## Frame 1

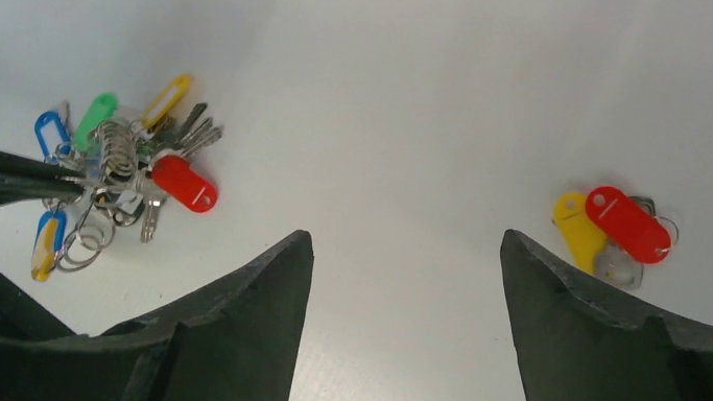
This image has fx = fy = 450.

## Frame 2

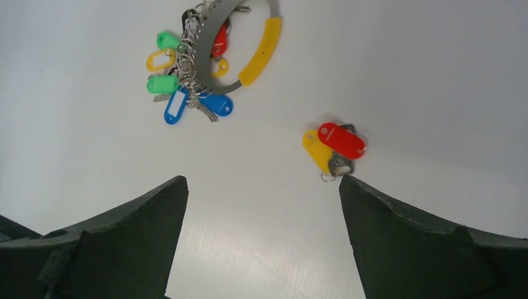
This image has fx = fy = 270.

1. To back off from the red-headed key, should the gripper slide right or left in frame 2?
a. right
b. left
b
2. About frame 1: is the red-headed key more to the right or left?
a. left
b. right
b
